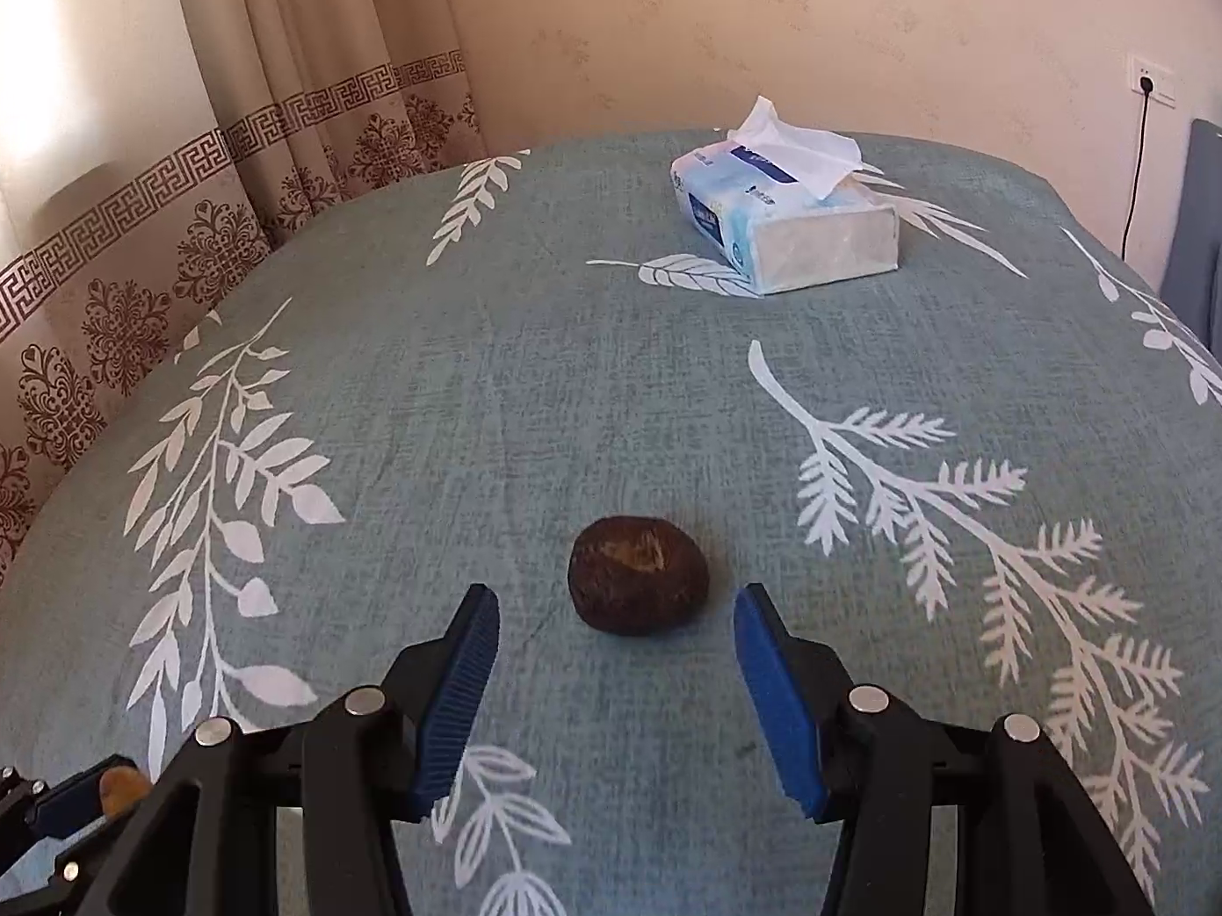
Input: How wide must the gripper open to fit around the dark fruit, in mm?
Output: About 41 millimetres.
